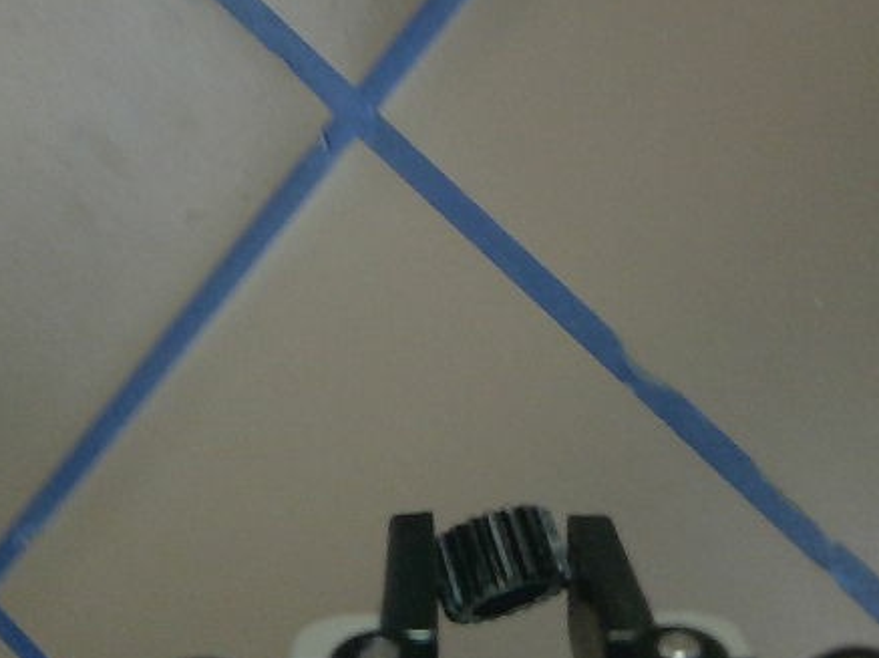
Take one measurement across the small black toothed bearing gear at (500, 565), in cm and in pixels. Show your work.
Physical size ≈ 1.5 cm
Opposite edges: (489, 511), (511, 612)
Size in the image = √((511 − 489)² + (612 − 511)²) = 103 px
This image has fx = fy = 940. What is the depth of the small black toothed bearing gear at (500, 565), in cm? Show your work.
Depth = focal length × physical size / size in the image = 940 × 1.5 / 103 = 13.7 cm
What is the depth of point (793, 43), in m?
0.256
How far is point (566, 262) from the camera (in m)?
0.280
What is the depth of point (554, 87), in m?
0.275
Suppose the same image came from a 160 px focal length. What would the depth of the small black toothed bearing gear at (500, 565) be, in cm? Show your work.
Depth = focal length × physical size / size in the image = 160 × 1.5 / 103 = 2.3 cm
